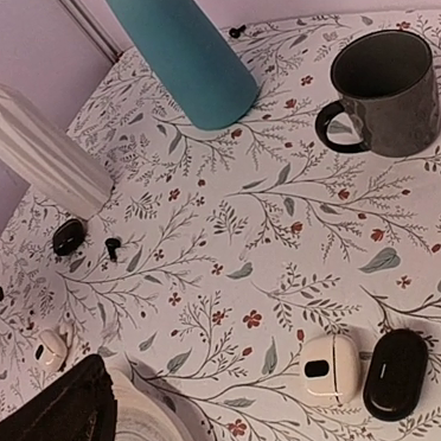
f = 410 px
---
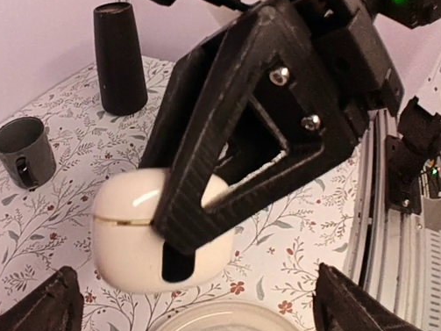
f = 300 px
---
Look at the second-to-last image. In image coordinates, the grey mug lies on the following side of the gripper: right.
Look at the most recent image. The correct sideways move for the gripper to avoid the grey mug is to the right.
